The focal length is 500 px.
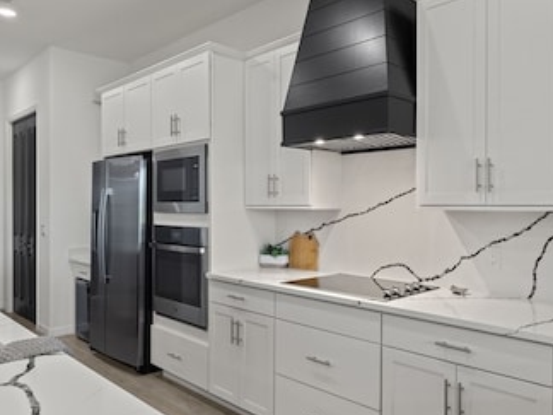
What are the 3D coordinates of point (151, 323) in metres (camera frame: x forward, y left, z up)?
(3.95, 0.95, -0.90)

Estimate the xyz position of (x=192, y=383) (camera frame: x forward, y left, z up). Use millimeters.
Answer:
(3500, 566, -1216)

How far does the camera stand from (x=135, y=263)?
156 inches

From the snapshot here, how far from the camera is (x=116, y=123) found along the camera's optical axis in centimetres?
438

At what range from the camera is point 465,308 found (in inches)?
82.2

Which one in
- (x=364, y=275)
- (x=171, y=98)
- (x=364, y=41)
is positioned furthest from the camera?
(x=171, y=98)

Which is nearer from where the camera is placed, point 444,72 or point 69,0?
point 444,72

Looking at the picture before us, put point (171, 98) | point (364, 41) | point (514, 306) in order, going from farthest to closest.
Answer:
1. point (171, 98)
2. point (364, 41)
3. point (514, 306)

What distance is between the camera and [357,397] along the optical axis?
7.62 feet

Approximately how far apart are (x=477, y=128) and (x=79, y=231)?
14.2 feet

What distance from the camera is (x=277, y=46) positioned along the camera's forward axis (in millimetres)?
3211

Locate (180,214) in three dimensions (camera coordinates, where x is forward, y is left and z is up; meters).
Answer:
(3.62, 0.67, -0.05)

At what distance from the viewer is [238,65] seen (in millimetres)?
3529

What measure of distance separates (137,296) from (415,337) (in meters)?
2.50

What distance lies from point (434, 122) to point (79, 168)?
405 cm

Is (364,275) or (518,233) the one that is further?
(364,275)

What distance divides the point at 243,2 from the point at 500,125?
101 inches

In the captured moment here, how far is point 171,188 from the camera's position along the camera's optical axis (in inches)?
146

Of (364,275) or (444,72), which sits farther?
(364,275)

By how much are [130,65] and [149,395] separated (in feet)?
11.7

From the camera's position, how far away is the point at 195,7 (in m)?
4.10

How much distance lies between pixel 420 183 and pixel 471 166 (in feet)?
0.90

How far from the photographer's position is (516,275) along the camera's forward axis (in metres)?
2.30
